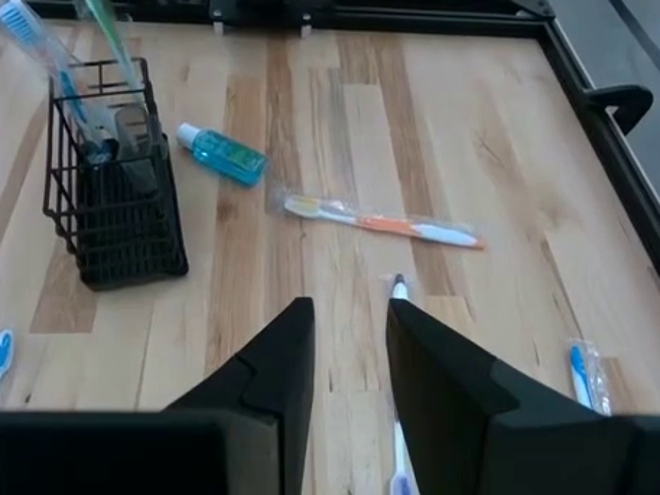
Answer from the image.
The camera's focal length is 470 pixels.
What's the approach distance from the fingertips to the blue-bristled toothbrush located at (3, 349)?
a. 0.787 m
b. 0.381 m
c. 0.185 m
c
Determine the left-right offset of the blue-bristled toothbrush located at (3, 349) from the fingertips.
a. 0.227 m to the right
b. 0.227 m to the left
b
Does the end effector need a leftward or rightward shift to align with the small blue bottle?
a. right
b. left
b
